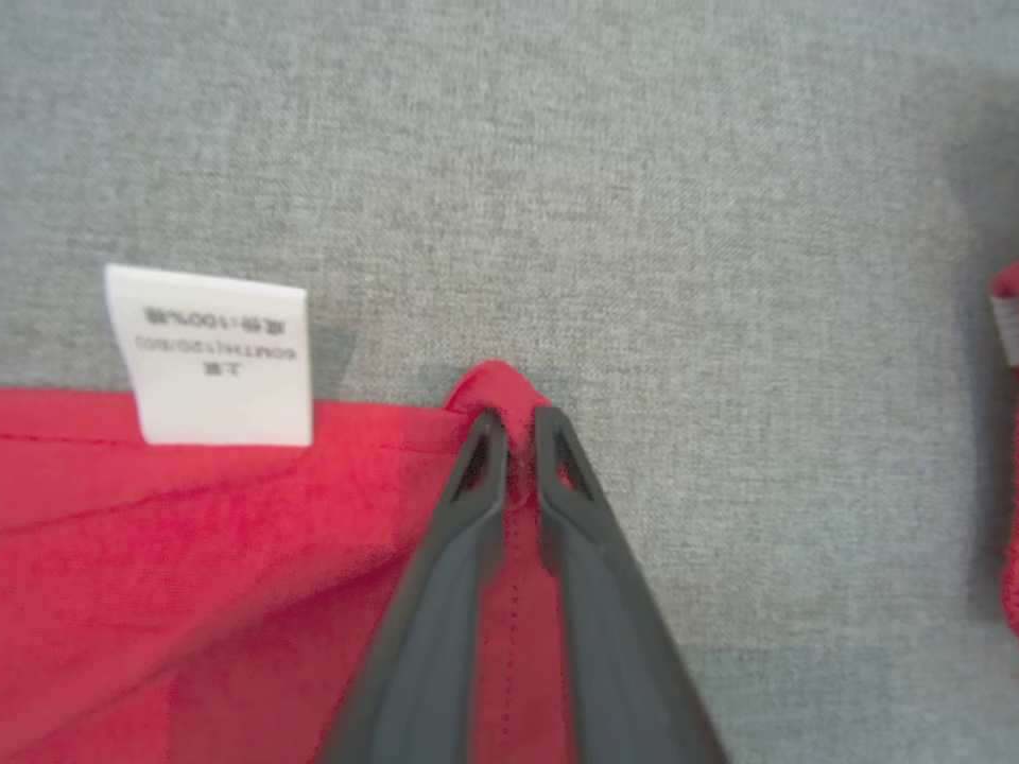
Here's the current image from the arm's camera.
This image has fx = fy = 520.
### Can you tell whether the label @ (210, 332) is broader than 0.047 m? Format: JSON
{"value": false}

